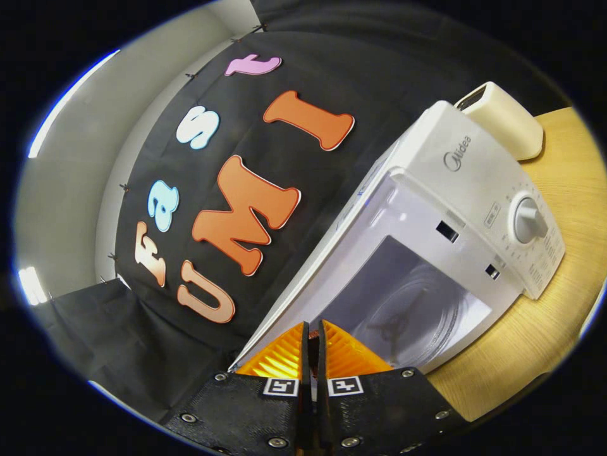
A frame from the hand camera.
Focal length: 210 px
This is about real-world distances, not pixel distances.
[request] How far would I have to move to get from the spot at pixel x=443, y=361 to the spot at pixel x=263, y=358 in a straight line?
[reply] About 24.2 centimeters.
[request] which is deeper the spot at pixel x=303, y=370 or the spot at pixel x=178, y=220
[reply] The spot at pixel x=178, y=220.
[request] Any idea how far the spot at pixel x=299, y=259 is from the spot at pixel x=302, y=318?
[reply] About 43.8 centimeters.
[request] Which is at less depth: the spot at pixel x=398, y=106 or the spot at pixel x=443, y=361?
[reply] The spot at pixel x=443, y=361.
